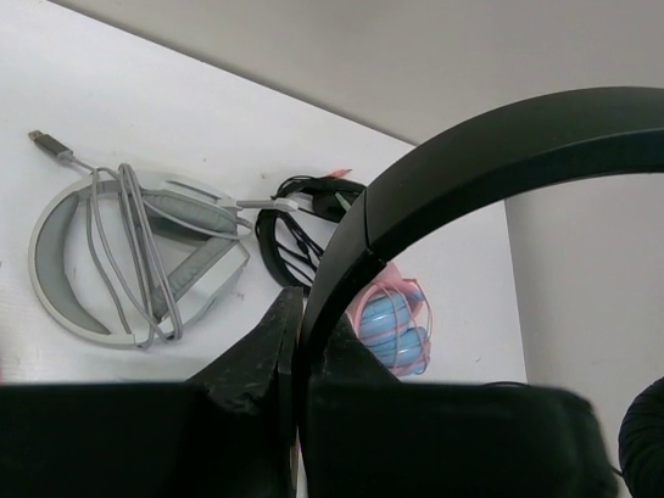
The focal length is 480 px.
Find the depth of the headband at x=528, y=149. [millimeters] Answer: It's about 73 mm away.
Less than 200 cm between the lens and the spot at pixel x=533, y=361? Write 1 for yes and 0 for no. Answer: 1
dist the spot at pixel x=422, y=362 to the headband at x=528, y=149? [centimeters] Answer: ~57.0 cm
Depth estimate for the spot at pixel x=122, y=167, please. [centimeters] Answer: About 47.6 cm from the camera.
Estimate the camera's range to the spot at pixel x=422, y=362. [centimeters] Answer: The camera is 61.2 cm from the spot at pixel x=422, y=362.
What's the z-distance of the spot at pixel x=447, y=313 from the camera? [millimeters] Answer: Depth: 770 mm.
